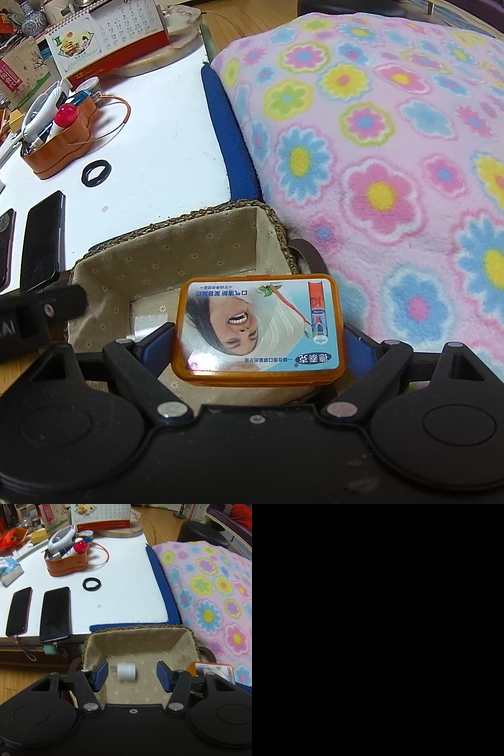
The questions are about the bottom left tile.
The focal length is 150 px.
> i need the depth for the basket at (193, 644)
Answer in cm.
28.4 cm.
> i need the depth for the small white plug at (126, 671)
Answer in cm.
31.6 cm.
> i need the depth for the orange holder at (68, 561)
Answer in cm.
36.9 cm.
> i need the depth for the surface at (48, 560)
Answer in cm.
35.7 cm.
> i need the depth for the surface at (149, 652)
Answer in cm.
35.6 cm.
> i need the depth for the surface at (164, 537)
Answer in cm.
116.4 cm.
